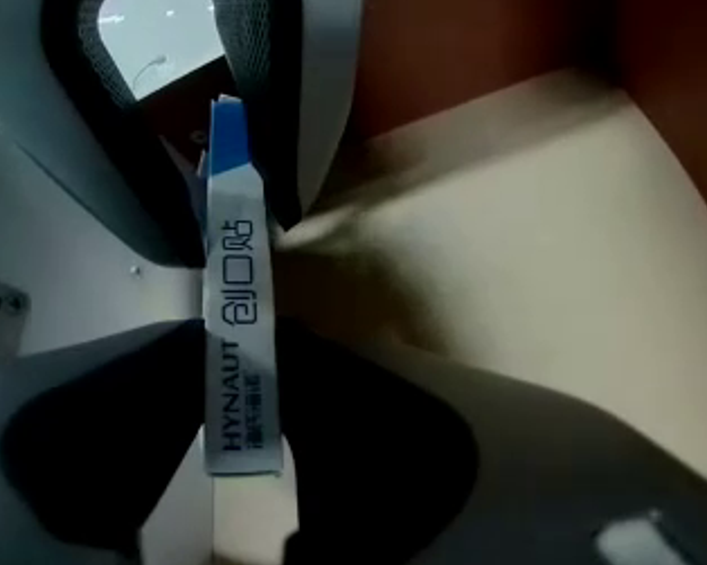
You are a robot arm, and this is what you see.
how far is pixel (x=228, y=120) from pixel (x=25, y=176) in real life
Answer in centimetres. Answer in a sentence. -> The vector from pixel (x=25, y=176) to pixel (x=228, y=120) has a length of 8.5 centimetres.
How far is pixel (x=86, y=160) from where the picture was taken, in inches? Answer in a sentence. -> The depth of pixel (x=86, y=160) is 2.9 inches.
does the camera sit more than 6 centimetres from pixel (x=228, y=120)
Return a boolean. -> true
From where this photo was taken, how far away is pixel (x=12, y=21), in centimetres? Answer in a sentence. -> The camera sees pixel (x=12, y=21) at a depth of 3.7 centimetres.
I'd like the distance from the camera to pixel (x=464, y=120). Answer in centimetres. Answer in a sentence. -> Looking through the camera, pixel (x=464, y=120) is about 20.1 centimetres away.
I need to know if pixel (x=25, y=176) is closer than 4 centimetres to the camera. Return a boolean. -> false
